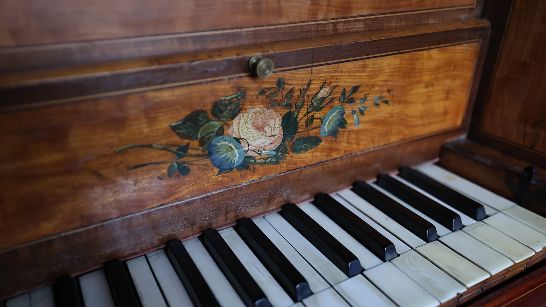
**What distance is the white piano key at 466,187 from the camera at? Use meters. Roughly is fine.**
0.46 m.

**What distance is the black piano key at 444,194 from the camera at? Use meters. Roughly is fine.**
0.43 m.

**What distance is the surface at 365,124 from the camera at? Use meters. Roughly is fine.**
0.43 m.

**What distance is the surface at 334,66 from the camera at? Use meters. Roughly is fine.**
0.39 m.

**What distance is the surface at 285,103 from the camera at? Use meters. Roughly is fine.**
0.38 m.

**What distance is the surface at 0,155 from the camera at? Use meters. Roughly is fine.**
0.30 m.

